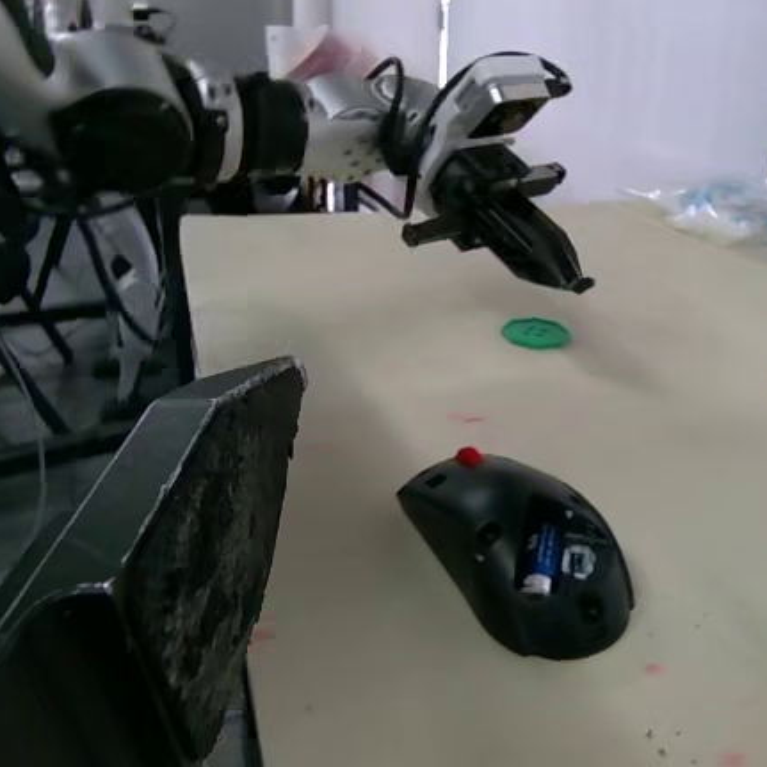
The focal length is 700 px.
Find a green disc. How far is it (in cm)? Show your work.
Location: (536, 333)
Edges: (502, 333), (570, 333)
Size in pixels = 570 − 502 = 68 px
Actual size ≈ 4.8 cm
Depth = focal length × actual size ÷ size in pixels = 700 × 4.8 ÷ 68 = 49.4 cm
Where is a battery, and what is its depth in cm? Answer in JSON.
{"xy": [531, 568], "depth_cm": 24.7}
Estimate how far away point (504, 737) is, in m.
0.208
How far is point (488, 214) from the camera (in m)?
0.445
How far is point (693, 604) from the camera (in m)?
0.265
